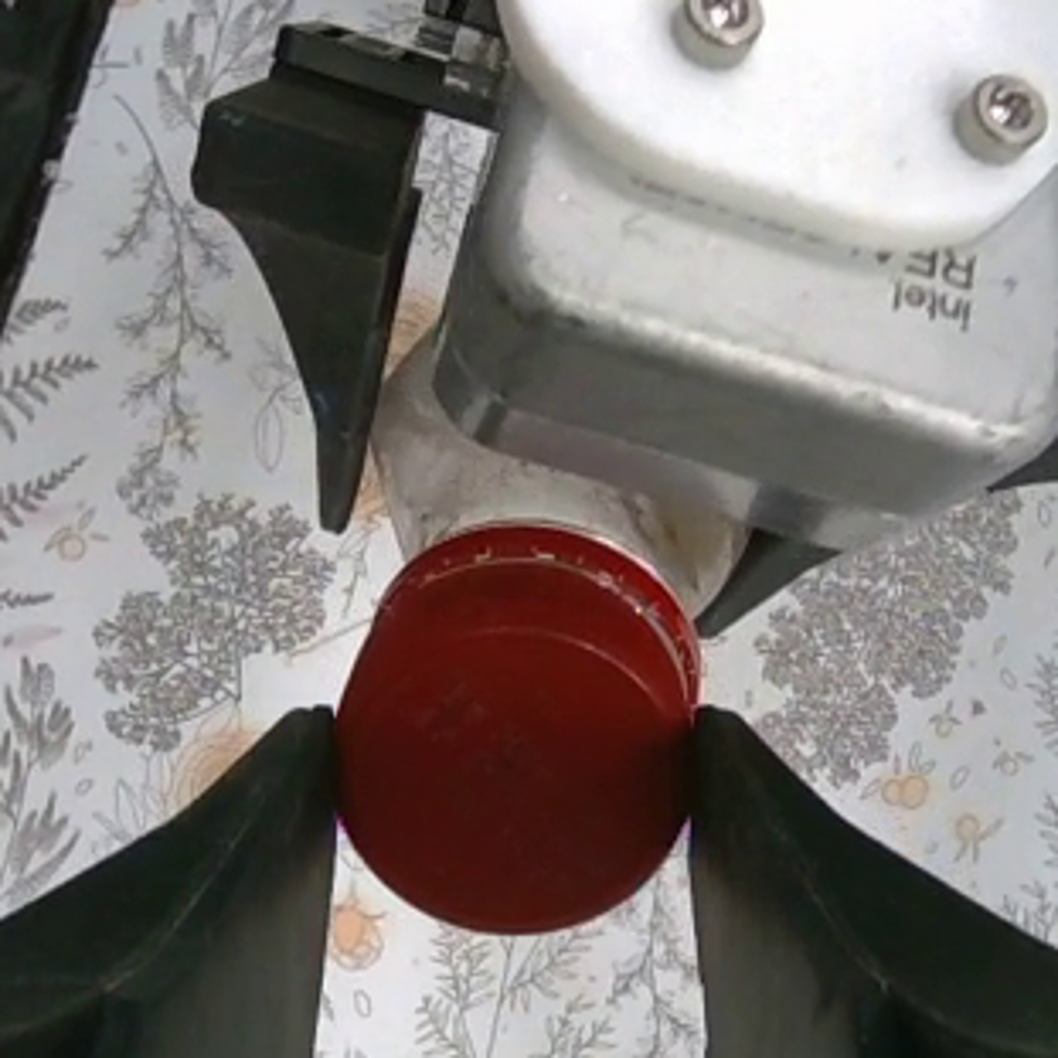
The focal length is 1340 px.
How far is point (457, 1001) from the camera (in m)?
0.419
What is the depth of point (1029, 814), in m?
0.463
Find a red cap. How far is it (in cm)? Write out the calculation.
Pixel: (515, 709)
Edges: (518, 529), (518, 930)
Apparent size = 930 - 529 = 401 px
True size ≈ 4.4 cm
Distance = focal length * true size / apparent size = 1340 * 4.4 / 401 = 14.7 cm
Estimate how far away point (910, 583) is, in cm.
45.8
